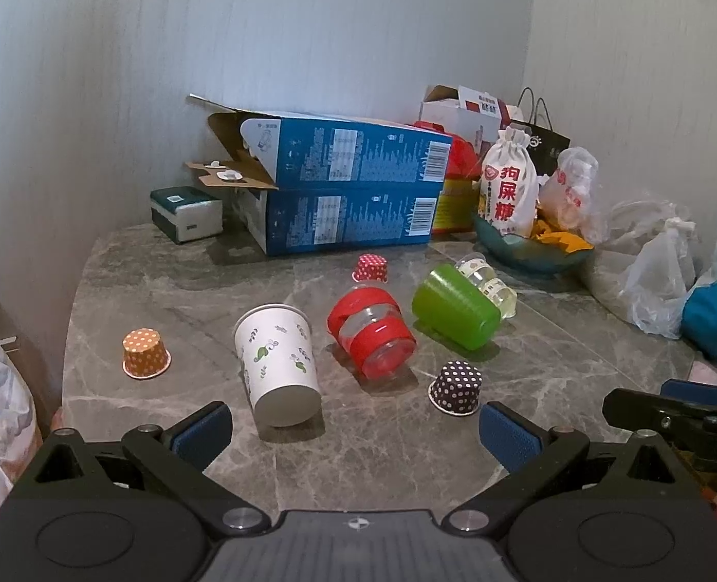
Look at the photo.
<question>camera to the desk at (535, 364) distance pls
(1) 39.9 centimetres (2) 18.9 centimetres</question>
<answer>(1)</answer>
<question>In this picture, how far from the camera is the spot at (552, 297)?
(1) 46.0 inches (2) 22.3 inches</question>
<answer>(2)</answer>
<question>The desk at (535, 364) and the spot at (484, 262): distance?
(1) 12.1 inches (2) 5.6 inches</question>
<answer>(2)</answer>
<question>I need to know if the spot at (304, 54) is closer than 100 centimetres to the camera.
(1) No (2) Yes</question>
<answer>(2)</answer>
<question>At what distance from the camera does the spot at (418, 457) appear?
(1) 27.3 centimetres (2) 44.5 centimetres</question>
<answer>(1)</answer>
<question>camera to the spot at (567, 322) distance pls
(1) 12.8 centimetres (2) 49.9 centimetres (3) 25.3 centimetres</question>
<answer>(2)</answer>
